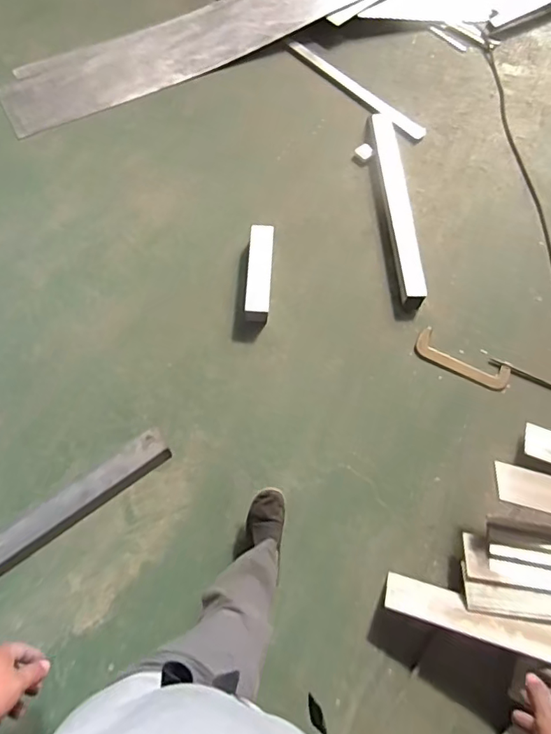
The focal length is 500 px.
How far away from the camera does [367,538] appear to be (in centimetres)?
148.1

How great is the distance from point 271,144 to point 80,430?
1.282 m

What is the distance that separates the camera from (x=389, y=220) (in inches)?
69.59

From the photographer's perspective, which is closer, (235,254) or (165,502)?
(165,502)

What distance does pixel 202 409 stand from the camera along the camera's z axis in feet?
5.145

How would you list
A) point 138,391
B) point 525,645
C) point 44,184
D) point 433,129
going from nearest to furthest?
point 525,645
point 138,391
point 44,184
point 433,129

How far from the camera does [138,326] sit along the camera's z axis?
1649 mm

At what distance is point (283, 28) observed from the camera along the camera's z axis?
206.6 cm

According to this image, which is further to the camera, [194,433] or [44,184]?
[44,184]

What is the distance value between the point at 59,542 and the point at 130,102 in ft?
5.528

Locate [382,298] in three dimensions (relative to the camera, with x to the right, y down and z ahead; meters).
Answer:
(0.362, -0.246, 1.682)

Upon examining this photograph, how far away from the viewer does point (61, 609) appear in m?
1.376

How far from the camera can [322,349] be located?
161.9cm

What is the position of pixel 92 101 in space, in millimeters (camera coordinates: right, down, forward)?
(-793, -1146, 1946)

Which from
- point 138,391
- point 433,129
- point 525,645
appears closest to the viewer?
point 525,645

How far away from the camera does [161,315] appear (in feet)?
5.443

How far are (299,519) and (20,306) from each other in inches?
43.94

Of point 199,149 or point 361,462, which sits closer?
point 361,462

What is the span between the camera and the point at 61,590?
1398 mm

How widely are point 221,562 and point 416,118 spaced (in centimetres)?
182.9

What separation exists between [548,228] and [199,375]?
141.1 cm

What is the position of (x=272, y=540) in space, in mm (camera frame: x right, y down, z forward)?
(-9, 421, 1366)

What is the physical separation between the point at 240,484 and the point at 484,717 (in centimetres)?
77.3
